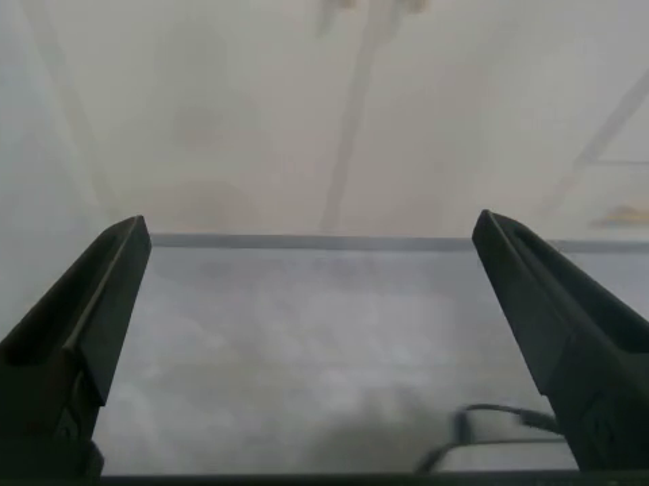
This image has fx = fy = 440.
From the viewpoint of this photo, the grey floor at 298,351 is 86.5 centimeters away.
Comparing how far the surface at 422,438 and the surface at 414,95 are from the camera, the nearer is the surface at 414,95.
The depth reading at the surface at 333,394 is 81.7 centimeters.
